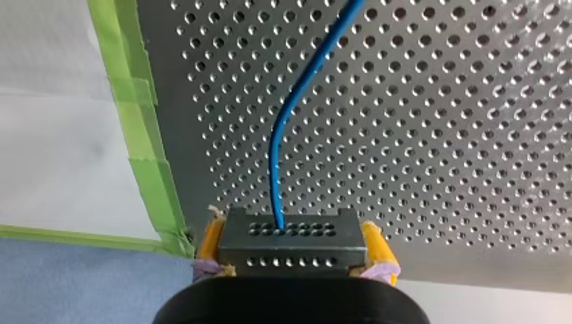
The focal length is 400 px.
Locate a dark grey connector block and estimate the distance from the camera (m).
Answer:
(290, 238), 0.124 m

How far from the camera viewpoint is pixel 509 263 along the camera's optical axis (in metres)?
0.421

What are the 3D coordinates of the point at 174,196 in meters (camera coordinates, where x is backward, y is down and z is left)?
(-0.447, 0.025, 0.124)

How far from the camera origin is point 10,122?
44.0 cm

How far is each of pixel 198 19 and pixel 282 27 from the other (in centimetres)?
6.7

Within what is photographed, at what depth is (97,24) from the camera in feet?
1.111

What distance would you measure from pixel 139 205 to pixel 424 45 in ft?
1.135

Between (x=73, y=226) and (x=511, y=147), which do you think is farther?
(x=73, y=226)

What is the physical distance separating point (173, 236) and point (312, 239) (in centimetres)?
40.0

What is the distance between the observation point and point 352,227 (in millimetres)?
129

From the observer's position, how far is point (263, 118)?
1.210 ft

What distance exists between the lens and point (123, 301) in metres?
0.644

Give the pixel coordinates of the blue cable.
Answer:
(292, 99)

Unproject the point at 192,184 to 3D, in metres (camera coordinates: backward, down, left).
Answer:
(-0.431, 0.012, 0.101)

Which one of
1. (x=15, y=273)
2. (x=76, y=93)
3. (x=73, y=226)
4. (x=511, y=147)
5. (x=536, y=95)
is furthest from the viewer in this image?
(x=15, y=273)

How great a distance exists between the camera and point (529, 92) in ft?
1.026

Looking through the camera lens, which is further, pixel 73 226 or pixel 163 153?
pixel 73 226

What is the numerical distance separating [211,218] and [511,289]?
1.107ft

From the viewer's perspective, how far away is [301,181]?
1.330 feet
